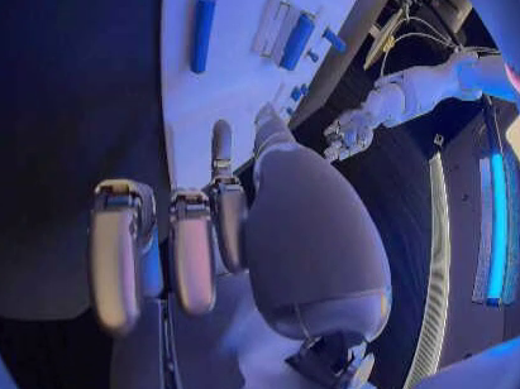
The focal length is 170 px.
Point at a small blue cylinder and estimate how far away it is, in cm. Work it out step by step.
Pixel: (294, 48)
Opposite edges: (284, 68), (309, 16)
Size in pixels = √((309 - 284)² + (68 - 16)²) = 58 px
Physical size ≈ 6.3 cm
Distance from the camera = focal length × physical size / size in pixels = 170 × 6.3 / 58 = 18.5 cm
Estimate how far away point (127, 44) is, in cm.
8.3
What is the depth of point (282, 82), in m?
0.298
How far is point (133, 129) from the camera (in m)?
0.133
